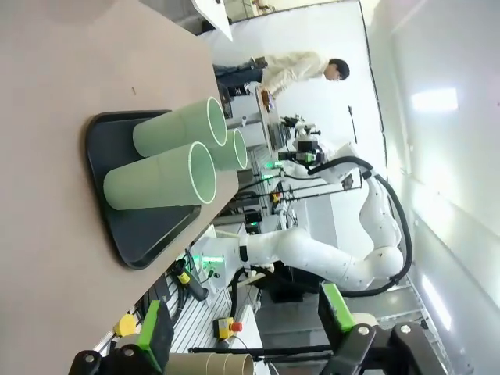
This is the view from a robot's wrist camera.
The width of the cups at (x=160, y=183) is 72 mm.
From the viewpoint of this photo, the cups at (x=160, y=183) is 355 mm away.
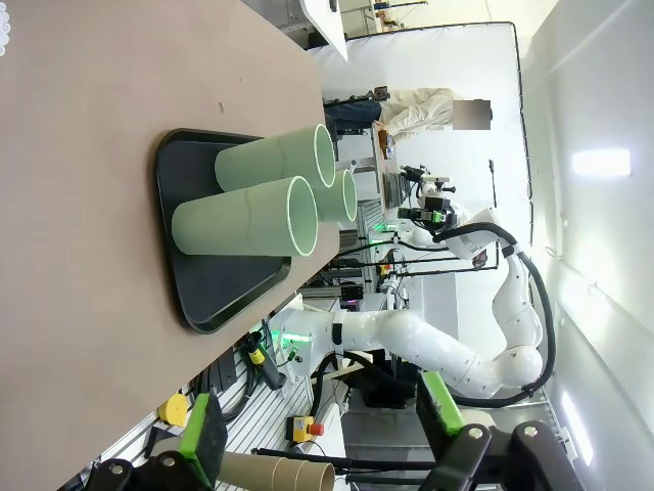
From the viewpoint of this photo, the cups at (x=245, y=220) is 369 mm away.
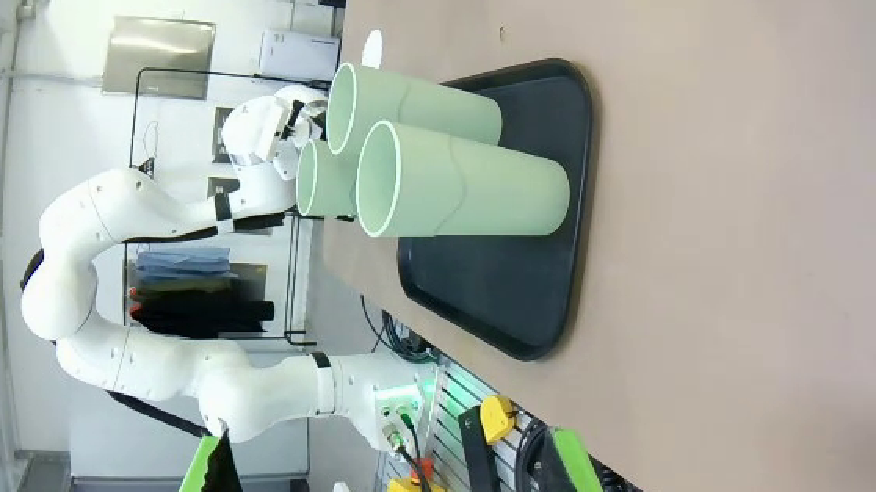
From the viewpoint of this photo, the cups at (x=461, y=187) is 399 mm away.
